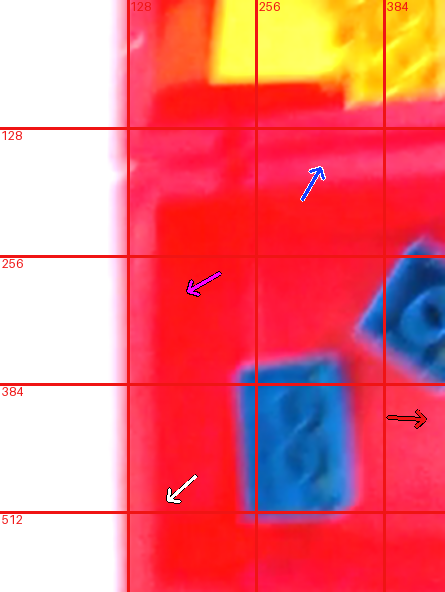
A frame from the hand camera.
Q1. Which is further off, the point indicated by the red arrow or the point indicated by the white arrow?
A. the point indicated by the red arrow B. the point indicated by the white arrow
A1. A. the point indicated by the red arrow

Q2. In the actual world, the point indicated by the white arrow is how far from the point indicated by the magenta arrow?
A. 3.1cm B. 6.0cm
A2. B. 6.0cm

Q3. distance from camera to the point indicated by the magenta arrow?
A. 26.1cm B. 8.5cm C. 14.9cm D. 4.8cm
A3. A. 26.1cm

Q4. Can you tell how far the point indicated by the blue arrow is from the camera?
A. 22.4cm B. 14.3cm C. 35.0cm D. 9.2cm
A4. A. 22.4cm

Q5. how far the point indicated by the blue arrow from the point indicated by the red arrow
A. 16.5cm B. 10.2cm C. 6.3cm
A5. B. 10.2cm

